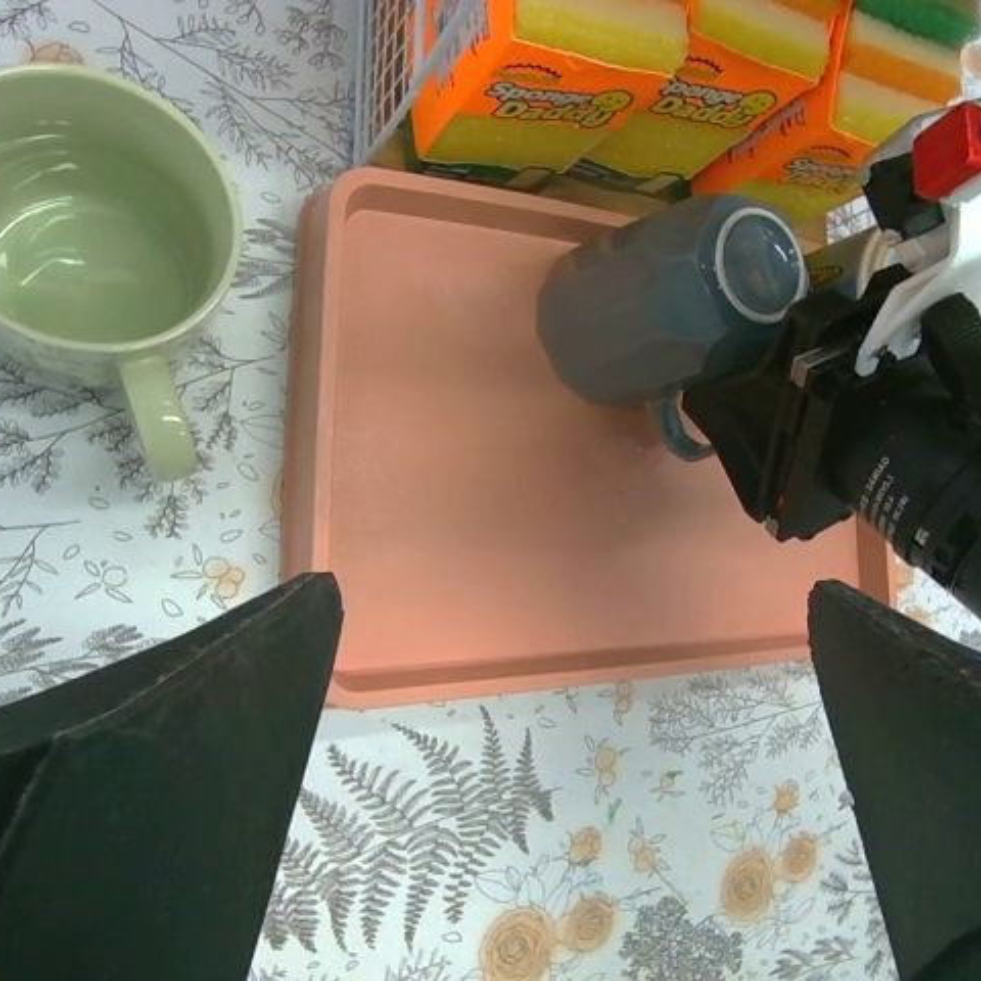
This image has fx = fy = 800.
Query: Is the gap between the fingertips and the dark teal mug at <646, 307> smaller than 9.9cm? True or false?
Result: False.
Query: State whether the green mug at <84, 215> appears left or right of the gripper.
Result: Compared with the jaws, the green mug at <84, 215> is off to the left.
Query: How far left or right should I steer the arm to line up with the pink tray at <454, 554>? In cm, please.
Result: The TCP must translate sideways to align with the pink tray at <454, 554>, by 5.6cm to the left.
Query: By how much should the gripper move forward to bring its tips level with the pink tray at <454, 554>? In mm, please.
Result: Only counting the approach direction, the pink tray at <454, 554> is forward of the fingertip plane by 132mm.
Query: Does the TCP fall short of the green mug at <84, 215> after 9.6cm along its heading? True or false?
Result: True.
